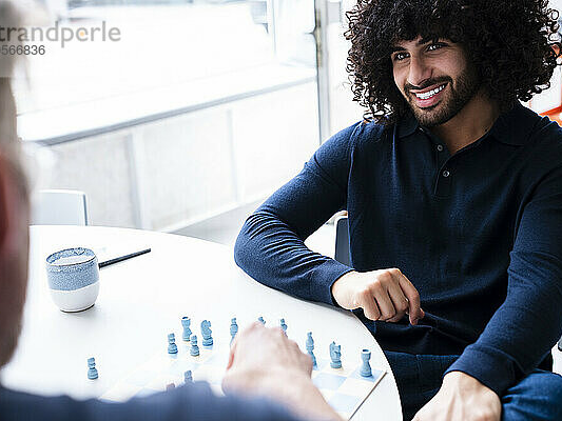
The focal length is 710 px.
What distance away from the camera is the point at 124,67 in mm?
3081

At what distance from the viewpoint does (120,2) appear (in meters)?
2.97

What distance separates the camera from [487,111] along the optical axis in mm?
1594

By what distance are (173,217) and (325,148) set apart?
1897mm

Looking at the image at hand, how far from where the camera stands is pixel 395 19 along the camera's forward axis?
1.58 m

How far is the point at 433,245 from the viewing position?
1.50 metres

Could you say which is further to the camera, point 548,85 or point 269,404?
point 548,85

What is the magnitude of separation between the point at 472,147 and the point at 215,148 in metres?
2.24

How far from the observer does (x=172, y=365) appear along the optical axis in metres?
1.10

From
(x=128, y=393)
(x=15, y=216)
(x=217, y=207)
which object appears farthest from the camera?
(x=217, y=207)

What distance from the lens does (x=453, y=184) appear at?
1.51 metres

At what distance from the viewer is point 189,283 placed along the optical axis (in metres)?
1.39

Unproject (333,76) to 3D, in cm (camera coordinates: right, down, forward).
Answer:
(28, -72, 380)

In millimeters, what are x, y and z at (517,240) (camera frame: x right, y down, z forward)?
(448, 57, 1350)

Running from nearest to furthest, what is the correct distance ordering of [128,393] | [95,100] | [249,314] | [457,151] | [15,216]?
[15,216], [128,393], [249,314], [457,151], [95,100]

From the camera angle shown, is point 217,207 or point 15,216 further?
point 217,207

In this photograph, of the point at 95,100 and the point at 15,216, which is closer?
the point at 15,216

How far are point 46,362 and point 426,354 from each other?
0.74 meters

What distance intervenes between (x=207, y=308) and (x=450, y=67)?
77 cm

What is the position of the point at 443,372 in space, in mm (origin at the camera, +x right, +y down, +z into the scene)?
(306, 305, 1344)

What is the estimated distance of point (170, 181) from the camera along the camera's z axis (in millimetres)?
3375

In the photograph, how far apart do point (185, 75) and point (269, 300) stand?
2245mm

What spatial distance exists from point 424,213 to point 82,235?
81cm
